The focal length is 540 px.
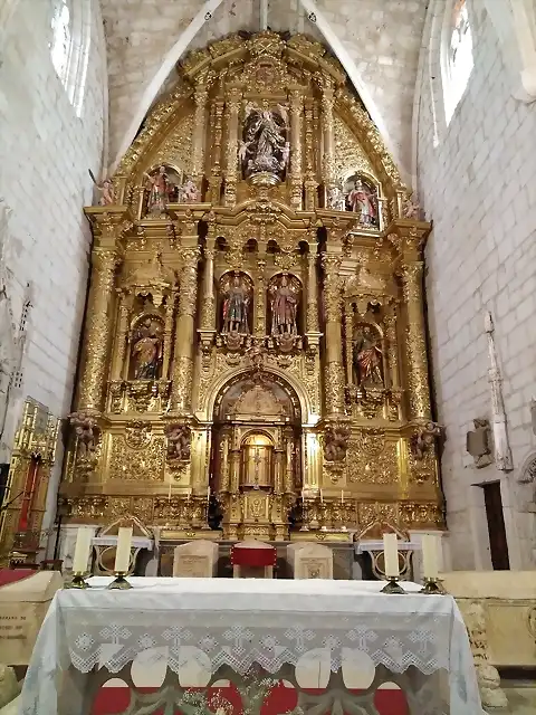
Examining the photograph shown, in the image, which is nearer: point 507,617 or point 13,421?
point 507,617

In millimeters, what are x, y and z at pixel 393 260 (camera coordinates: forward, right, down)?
(12164, 2814, -2164)

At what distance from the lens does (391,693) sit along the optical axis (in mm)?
3764

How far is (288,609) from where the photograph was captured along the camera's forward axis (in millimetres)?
3016

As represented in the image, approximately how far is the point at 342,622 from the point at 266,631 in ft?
1.39

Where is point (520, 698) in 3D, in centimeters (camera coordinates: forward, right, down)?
(387, 180, 243)

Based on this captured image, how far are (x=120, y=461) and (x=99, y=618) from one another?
7822mm

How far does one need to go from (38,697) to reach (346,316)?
9.72m

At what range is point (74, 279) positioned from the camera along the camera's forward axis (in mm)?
10875

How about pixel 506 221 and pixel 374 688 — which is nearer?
pixel 374 688

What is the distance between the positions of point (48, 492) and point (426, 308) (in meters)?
8.32

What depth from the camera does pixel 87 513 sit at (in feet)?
32.8

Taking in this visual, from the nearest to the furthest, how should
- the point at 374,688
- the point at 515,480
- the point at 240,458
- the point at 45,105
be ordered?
the point at 374,688 → the point at 515,480 → the point at 45,105 → the point at 240,458

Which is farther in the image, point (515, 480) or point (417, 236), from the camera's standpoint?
point (417, 236)

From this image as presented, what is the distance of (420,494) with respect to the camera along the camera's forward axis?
1033 centimetres

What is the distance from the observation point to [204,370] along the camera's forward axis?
36.6 ft

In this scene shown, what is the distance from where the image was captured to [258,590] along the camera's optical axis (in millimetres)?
3291

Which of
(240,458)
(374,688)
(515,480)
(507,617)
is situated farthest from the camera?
(240,458)

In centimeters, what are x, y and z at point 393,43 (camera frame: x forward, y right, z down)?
(1287, 298, -745)

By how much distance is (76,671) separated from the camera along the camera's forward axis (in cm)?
336

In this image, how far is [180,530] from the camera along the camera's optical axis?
9.44 m

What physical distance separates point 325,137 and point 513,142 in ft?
20.0

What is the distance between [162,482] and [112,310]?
383 cm
